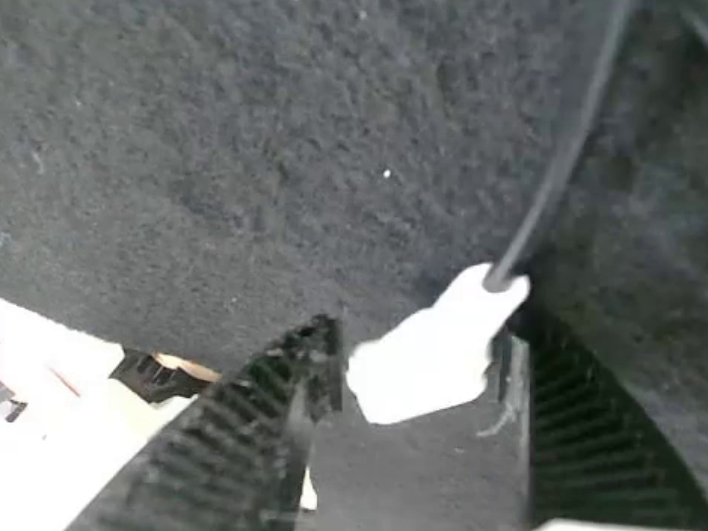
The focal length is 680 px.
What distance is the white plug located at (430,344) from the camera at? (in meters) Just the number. 0.121
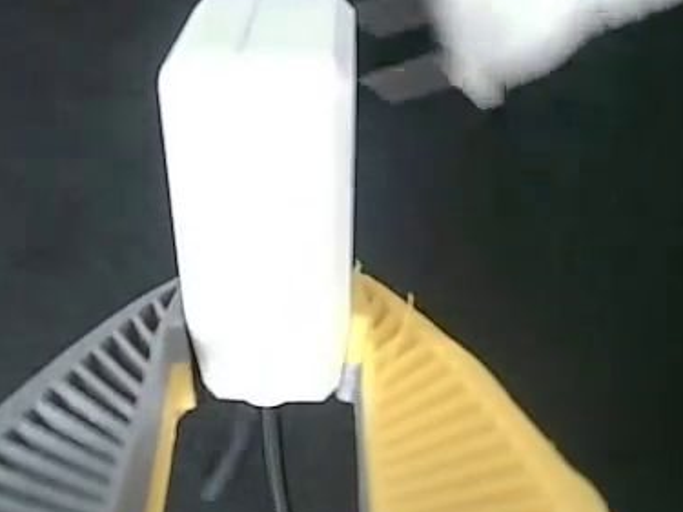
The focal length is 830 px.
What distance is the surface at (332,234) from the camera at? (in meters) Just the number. 0.108
